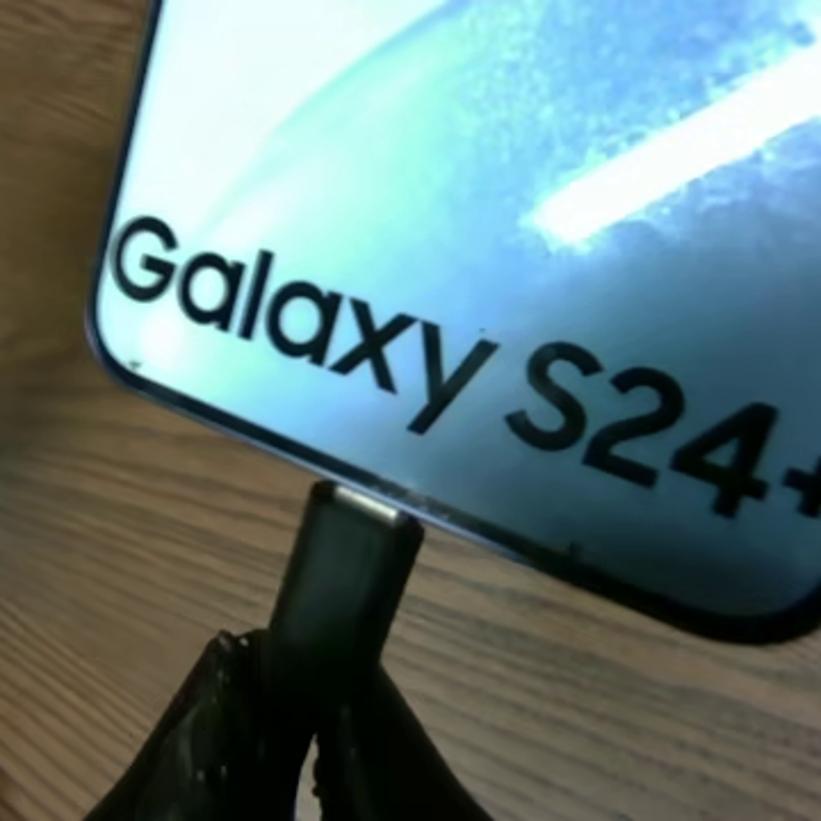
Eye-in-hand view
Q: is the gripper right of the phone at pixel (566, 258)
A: No.
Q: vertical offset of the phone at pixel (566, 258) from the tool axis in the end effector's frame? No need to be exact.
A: Just 6 cm up.
